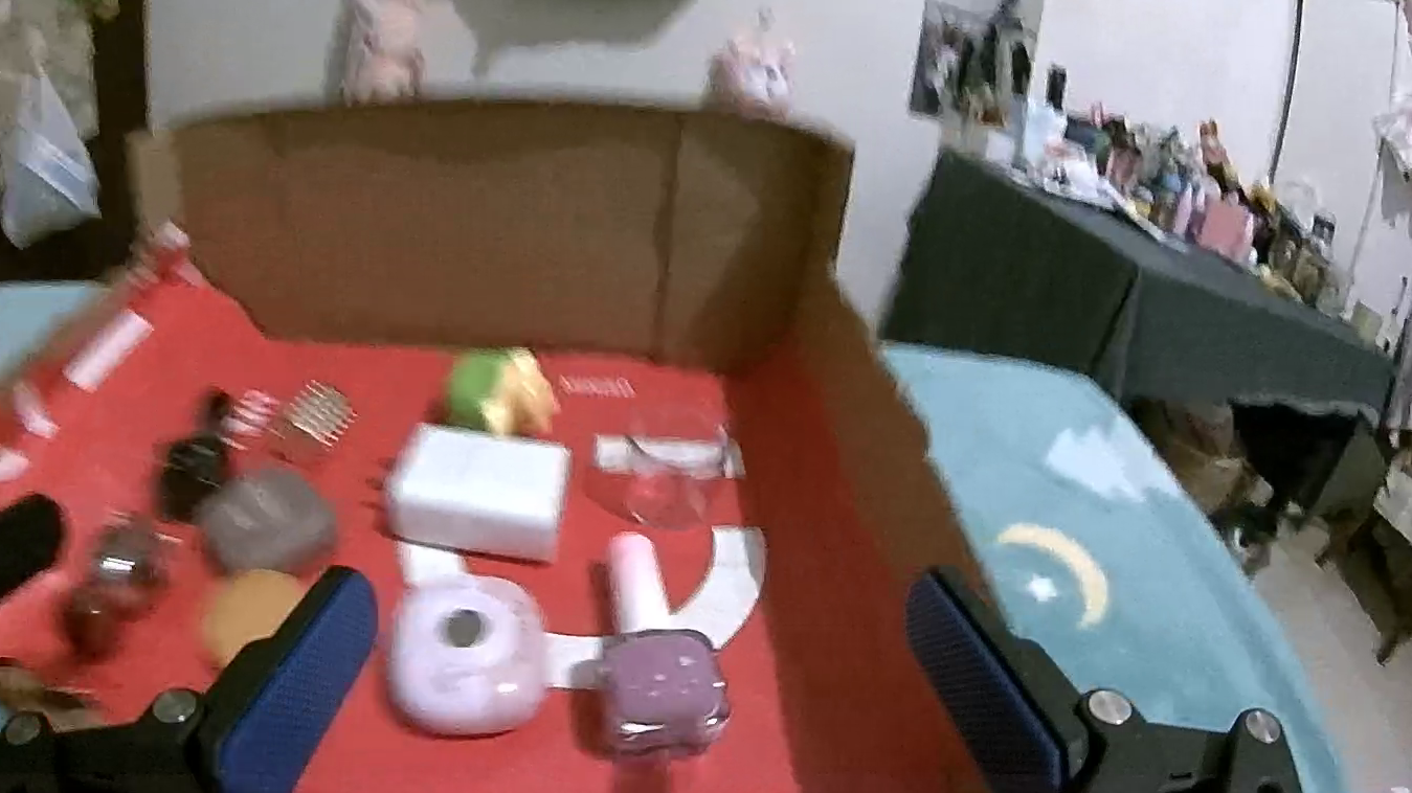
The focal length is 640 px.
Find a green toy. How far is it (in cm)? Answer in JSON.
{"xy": [497, 389], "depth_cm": 26.3}
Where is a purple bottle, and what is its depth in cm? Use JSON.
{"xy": [654, 682], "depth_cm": 16.5}
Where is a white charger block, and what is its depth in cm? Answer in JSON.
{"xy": [476, 494], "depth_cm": 21.4}
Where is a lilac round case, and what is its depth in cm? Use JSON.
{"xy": [461, 656], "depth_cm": 15.9}
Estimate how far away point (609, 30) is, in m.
1.110
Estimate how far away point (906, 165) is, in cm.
124.5
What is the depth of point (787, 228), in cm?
30.3
